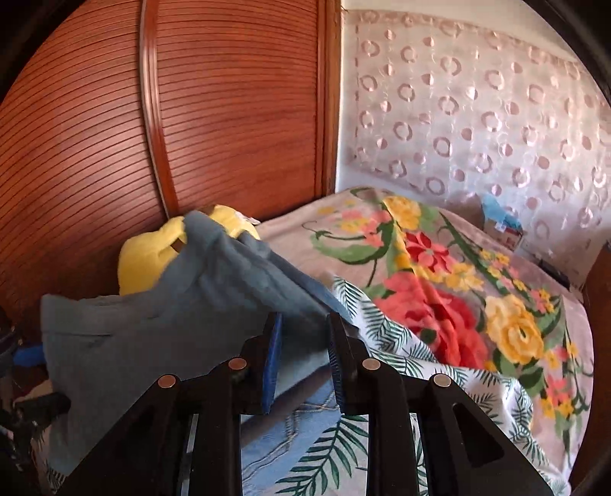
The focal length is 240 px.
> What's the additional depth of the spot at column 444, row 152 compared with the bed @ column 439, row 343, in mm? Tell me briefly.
Just about 817 mm.
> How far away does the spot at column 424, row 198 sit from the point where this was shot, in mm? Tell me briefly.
About 1589 mm from the camera.
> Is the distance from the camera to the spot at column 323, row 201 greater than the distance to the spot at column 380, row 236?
Yes.
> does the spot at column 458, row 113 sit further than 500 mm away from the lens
Yes.
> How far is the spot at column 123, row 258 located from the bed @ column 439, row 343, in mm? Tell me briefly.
~780 mm
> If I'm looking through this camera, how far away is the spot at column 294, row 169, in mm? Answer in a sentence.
It's roughly 1005 mm from the lens.
